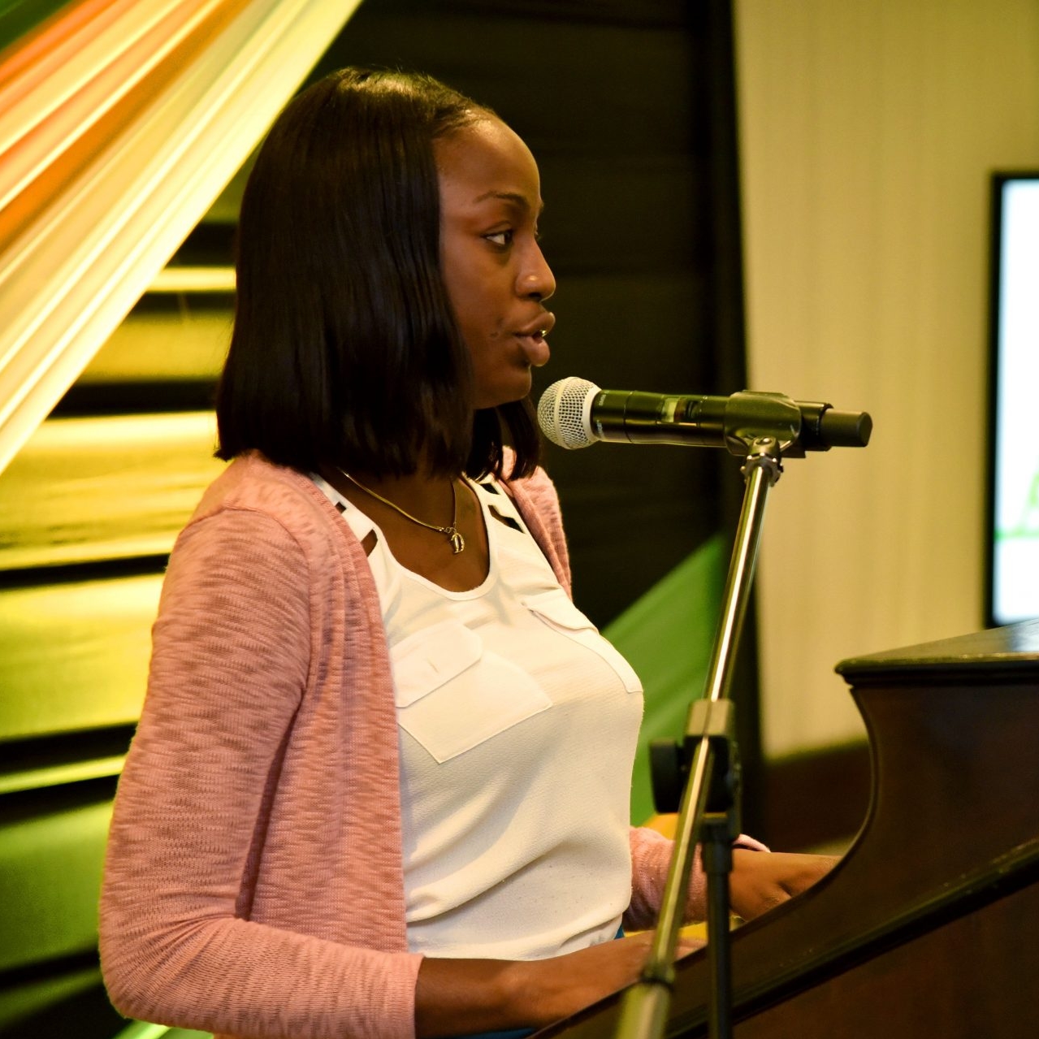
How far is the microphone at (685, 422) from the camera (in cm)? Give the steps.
Edge pixels: (538, 412), (871, 425)
Physical size parallel to the image plane ≈ 21.6 cm
Apparent size = √((871 − 538)² + (425 − 412)²) = 333 px
Focal length ≈ 3660 px
Depth = focal length × physical size ÷ apparent size = 3660 × 21.6 ÷ 333 = 237.4 cm
